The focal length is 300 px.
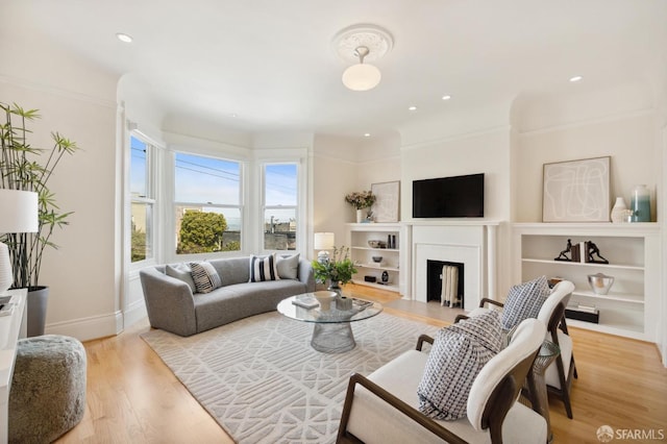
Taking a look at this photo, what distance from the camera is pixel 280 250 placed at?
5.57 m

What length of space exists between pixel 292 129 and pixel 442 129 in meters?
2.54

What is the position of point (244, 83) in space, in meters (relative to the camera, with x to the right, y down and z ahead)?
(-1.07, -1.66, 3.55)

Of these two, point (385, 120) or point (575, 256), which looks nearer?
point (575, 256)

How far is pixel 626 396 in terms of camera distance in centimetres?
218

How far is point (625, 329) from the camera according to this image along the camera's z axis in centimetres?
330

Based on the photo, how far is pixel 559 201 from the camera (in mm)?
3857

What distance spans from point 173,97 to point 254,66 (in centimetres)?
153

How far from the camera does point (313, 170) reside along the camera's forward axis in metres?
5.45

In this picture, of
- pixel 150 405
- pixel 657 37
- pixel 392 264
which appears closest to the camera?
pixel 150 405

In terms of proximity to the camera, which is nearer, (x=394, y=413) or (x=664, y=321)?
(x=394, y=413)

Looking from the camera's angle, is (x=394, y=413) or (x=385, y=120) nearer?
(x=394, y=413)

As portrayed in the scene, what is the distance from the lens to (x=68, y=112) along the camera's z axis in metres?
2.99

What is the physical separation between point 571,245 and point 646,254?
67cm

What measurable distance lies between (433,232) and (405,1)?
3.20 m

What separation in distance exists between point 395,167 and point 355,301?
325cm

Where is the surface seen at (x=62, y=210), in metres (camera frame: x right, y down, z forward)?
(-2.71, -0.12, 2.95)

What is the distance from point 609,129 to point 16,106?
6.22 m

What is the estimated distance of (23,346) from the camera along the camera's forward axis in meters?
1.83

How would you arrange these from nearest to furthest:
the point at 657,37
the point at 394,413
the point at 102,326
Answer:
1. the point at 394,413
2. the point at 657,37
3. the point at 102,326

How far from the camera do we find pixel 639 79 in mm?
3305

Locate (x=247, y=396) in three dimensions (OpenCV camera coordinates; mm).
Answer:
(-624, 1268, 2146)

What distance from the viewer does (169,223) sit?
4.55 meters
